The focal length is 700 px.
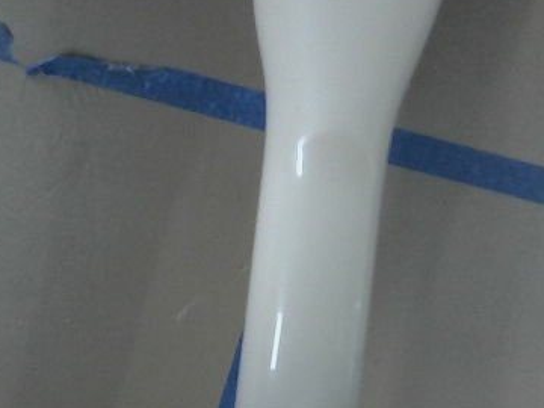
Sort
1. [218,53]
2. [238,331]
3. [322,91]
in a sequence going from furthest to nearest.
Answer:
[238,331], [218,53], [322,91]

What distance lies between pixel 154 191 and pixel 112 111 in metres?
0.02

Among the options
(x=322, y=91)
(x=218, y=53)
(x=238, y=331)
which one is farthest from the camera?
(x=238, y=331)

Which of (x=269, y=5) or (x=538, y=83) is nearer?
(x=269, y=5)

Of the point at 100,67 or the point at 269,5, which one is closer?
the point at 269,5

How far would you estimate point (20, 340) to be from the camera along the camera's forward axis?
20.7 centimetres

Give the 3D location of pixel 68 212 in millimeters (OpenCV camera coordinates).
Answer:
(-57, 2, 193)

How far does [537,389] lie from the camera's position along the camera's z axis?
0.705 feet

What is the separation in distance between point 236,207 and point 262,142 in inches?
0.78

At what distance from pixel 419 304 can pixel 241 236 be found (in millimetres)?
55

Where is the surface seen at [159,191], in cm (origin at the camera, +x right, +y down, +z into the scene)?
(-3.1, -0.4, 19.2)

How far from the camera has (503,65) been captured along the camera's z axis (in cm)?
18.2

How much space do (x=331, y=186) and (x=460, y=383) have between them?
0.11 m

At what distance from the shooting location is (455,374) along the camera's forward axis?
0.21 metres

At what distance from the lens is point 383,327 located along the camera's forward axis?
20.7 centimetres

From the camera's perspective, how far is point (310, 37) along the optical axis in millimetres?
124

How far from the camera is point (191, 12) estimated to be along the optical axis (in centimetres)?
17.6

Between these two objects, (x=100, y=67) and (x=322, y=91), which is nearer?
(x=322, y=91)

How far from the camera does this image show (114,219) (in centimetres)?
19.4

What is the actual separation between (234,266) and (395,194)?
0.161 feet

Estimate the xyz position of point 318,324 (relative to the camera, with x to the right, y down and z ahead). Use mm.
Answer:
(8, 22, 130)

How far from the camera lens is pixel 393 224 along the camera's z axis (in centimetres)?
19.6

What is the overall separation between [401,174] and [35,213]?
101 mm
